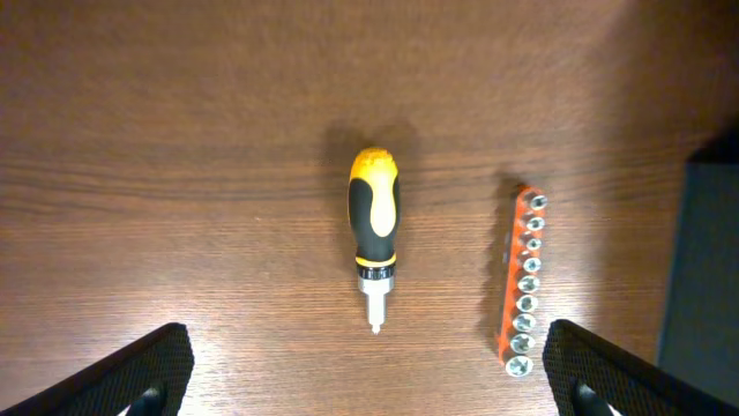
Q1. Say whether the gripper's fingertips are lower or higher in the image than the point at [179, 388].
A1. Higher.

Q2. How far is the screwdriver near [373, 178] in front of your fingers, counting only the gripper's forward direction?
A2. 12 centimetres.

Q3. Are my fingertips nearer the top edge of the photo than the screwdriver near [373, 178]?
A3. No.

